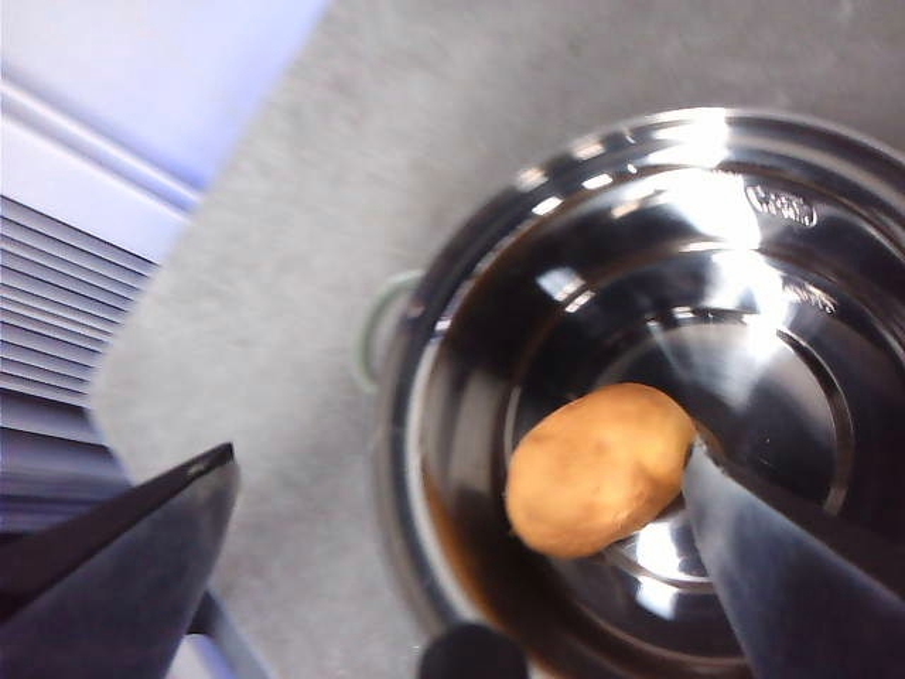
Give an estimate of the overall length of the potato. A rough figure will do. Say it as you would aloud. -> eighty-nine millimetres
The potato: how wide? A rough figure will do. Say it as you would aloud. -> fifty-nine millimetres
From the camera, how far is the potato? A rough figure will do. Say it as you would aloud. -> two hundred fifty-seven millimetres
